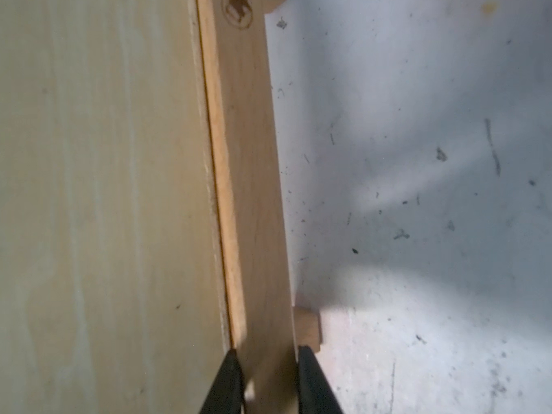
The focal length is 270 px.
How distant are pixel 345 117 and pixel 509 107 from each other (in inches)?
2.19

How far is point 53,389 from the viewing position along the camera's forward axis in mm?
68

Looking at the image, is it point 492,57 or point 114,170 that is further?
point 492,57

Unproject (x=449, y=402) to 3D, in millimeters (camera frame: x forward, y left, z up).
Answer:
(116, -70, -74)

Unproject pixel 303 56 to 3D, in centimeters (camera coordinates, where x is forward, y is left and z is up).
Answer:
(13.1, -1.3, 6.7)

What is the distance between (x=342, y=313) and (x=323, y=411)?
2.73 inches

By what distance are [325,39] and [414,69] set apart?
41 mm

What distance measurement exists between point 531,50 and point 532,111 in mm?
18

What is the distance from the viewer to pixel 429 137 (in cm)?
11.0

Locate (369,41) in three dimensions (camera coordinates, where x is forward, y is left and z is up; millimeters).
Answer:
(117, -39, 65)

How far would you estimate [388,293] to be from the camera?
12.3 cm

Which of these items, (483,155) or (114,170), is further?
(483,155)

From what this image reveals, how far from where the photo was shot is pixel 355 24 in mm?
118

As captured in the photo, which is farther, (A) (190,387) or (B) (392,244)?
(B) (392,244)

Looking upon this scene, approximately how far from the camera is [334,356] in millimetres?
138

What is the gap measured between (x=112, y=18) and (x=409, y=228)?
0.401ft

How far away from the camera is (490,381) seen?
0.109 meters

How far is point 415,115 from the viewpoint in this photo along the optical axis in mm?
111

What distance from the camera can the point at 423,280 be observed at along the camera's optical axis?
0.116 metres

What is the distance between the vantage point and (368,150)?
0.121 m

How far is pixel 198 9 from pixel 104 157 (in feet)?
0.158
